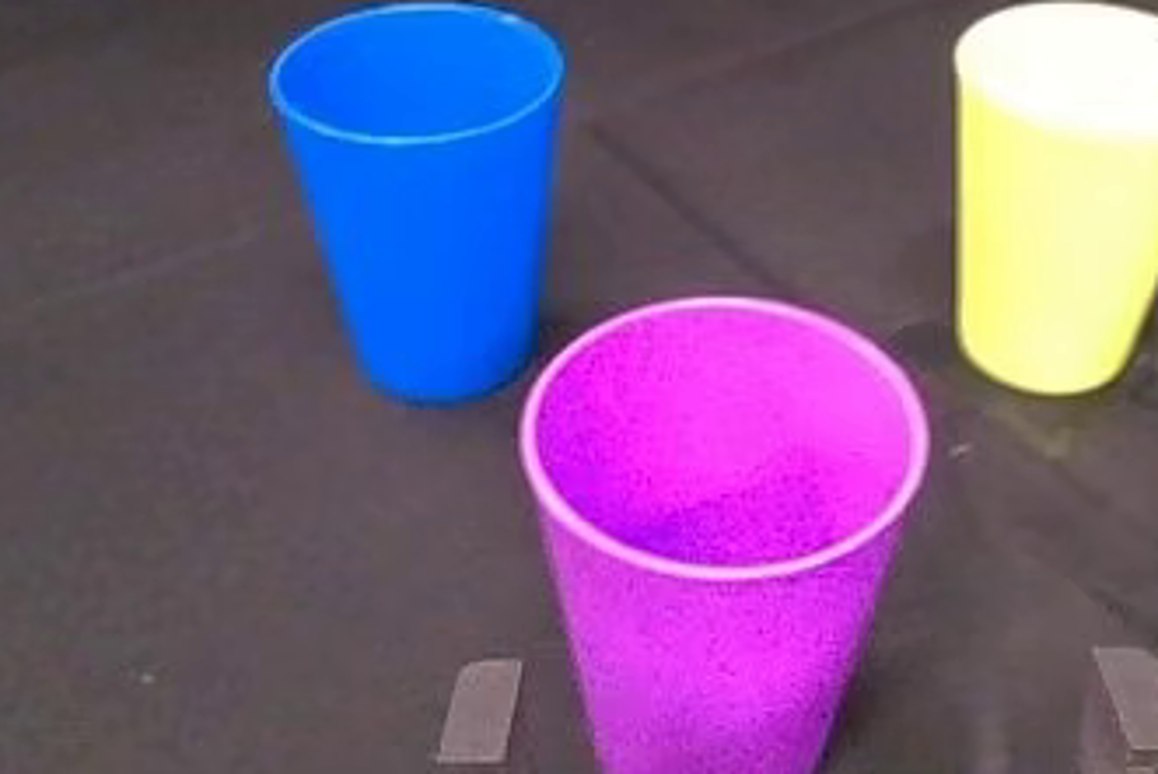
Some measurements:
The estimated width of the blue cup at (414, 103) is fifty-two millimetres.
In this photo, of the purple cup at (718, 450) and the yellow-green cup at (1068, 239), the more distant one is the yellow-green cup.
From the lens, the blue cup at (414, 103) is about three hundred forty millimetres away.
